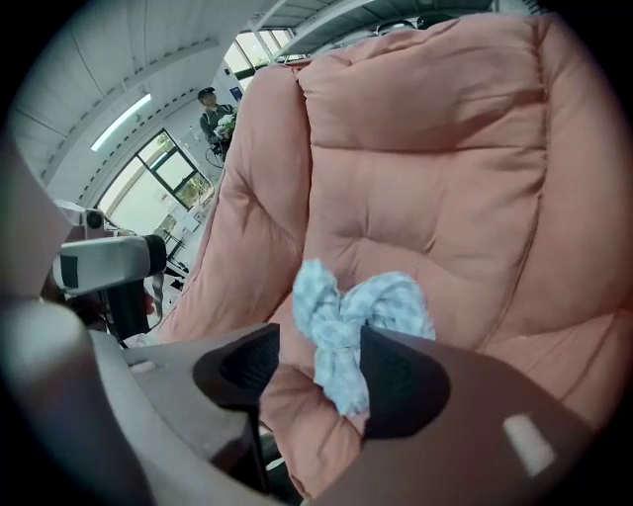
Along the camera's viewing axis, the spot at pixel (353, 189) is 0.225 m out.
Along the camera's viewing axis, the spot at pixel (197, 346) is 0.044 m out.
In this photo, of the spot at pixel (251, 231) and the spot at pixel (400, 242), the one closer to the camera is the spot at pixel (400, 242).
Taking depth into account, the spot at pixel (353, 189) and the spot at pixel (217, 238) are 0.275 m apart.
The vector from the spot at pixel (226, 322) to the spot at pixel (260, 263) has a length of 0.142 m.
